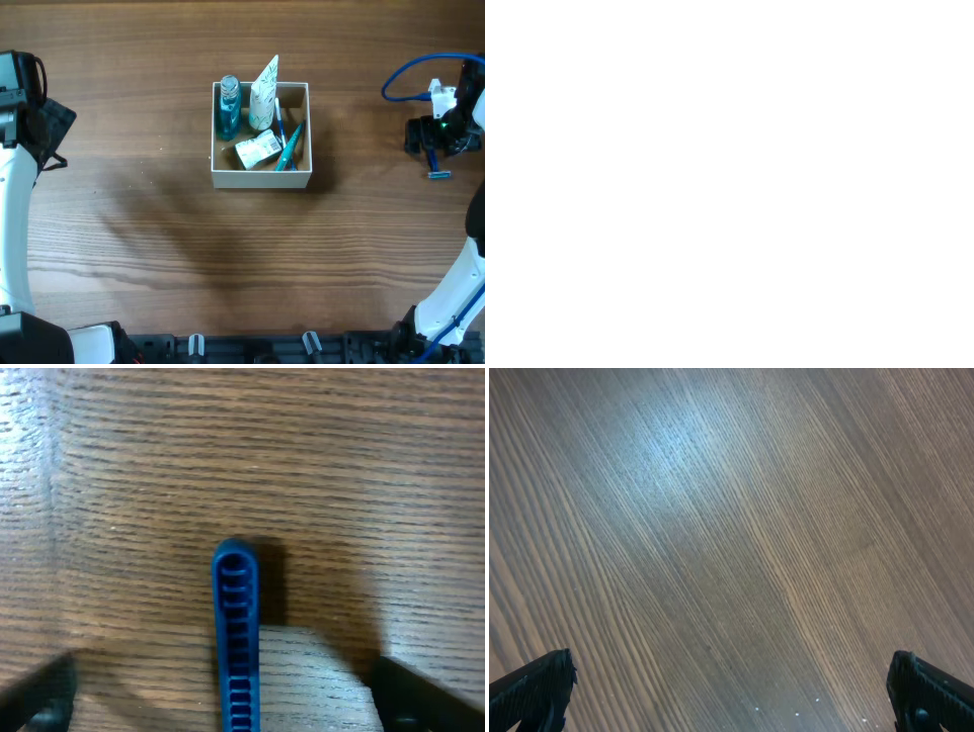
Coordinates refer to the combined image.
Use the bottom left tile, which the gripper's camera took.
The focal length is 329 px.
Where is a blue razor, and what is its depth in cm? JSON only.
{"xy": [236, 605], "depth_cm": 7.7}
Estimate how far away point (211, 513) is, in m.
0.081
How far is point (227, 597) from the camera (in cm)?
7.8
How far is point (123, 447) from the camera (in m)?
0.075
